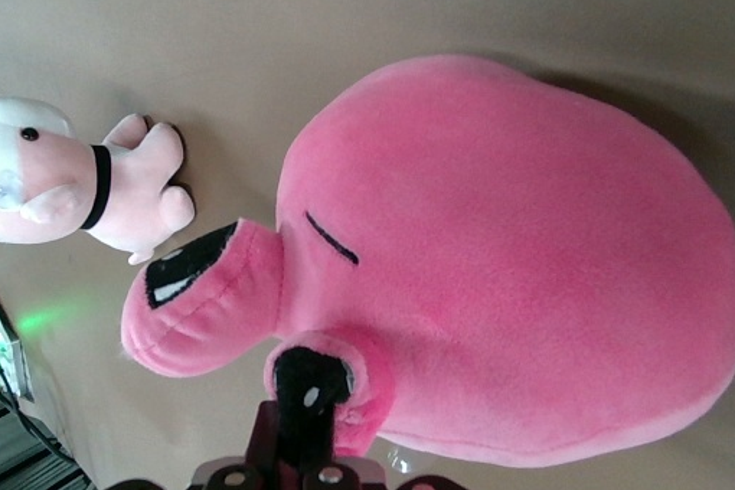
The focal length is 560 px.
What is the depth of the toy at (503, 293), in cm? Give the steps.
Physical size ≈ 17.3 cm
Endpoints: (278, 192), (721, 392)
Size in pixels = √((721 − 278)² + (392 − 192)²) = 486 px
Depth = focal length × physical size ÷ size in pixels = 560 × 17.3 ÷ 486 = 19.9 cm
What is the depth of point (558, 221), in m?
0.184
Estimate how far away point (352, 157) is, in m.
0.210
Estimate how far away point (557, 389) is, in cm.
17.8
